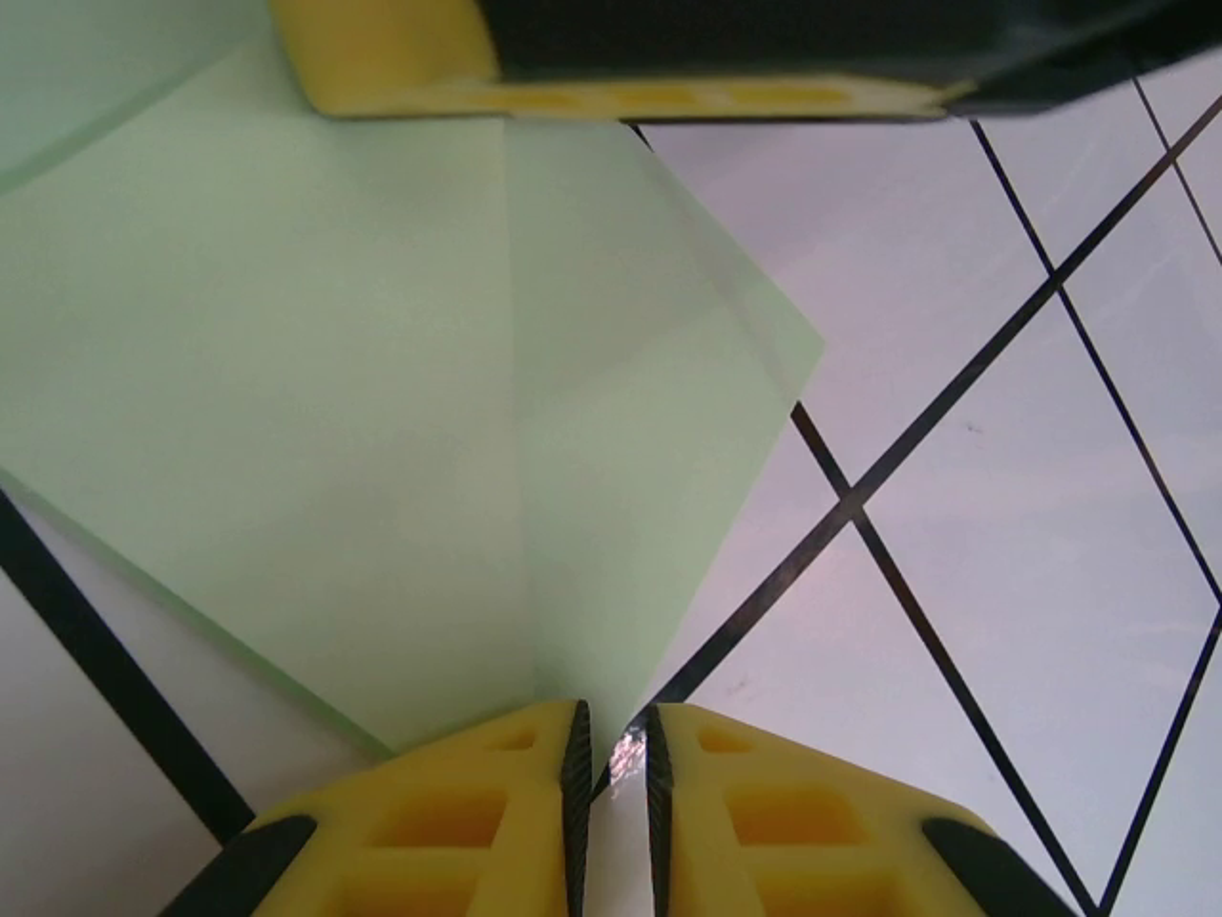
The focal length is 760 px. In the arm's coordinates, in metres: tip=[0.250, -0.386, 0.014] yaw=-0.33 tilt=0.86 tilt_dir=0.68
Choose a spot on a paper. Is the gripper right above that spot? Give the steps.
Paper: pixel (382, 421)
Where the gripper would land: (588, 732)
Error right in the picture ≈ -0.030 m
Error up in the picture ≈ 0.038 m
Picture right, in the arm's axes = (cos(yaw), sin(yaw)) = (cos(-0.33), sin(-0.33)) = (0.946, -0.324)
Picture up, in the arm's axes = (-sin(yaw), cos(yaw)) = (0.324, 0.946)
Move = error right × picture right + error up × picture up = -0.030 × (0.946, -0.324) + 0.038 × (0.324, 0.946) = (-0.016, 0.046) m
Target = tip + move = (0.250, -0.386) + (-0.016, 0.046) = (0.234, -0.340) m
Distance to move = √((-0.016)² + 0.046²) = 0.049 m
Lined up (within 0.02 m)? 0.049 ≥ 0.02, so no
